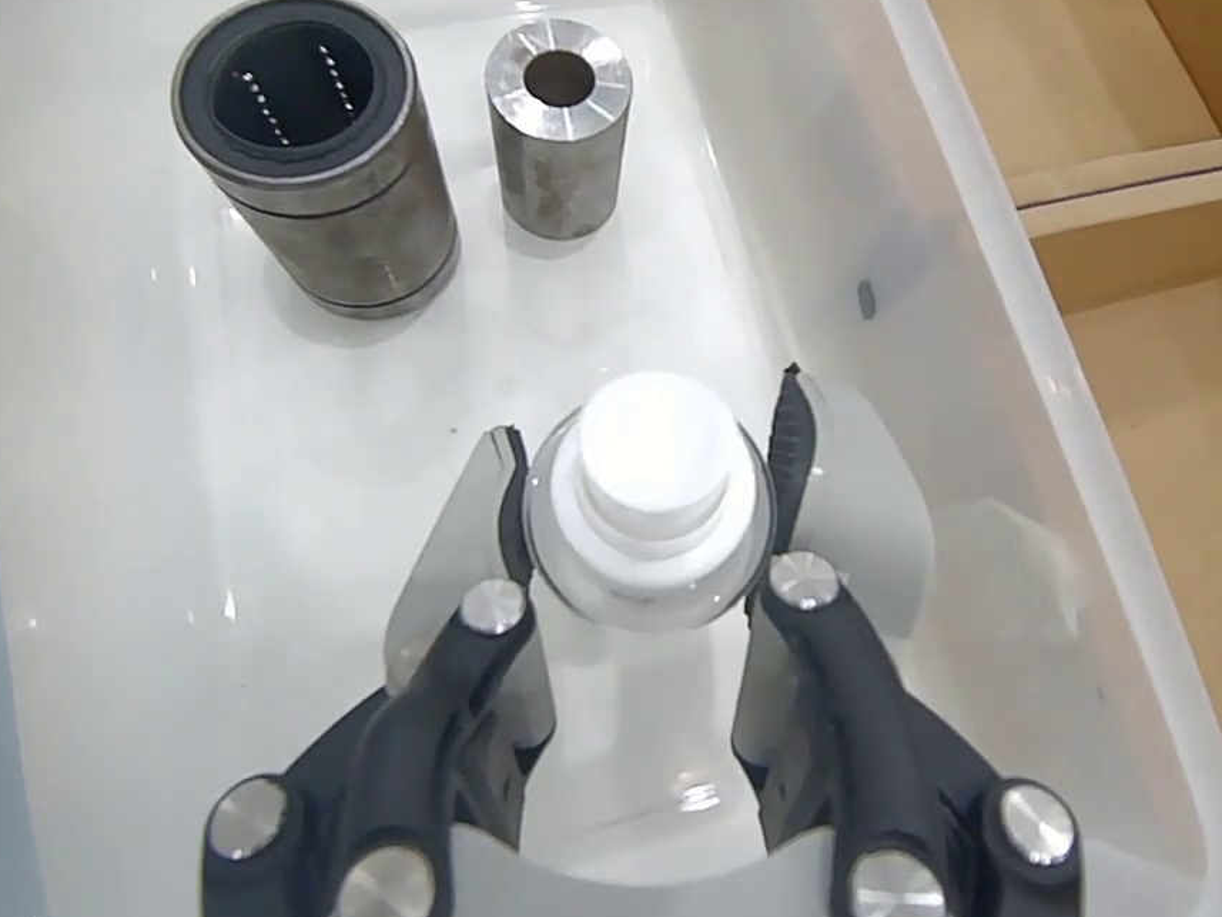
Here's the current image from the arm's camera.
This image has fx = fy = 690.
Which has the lower depth value, the dark bearing at pixel (315, 156) or the white stepped plug at pixel (649, 499)?
white stepped plug
Looking at the picture, what's the actual width of the dark bearing at pixel (315, 156)? I need it in centimeters. Digits only.
4.9
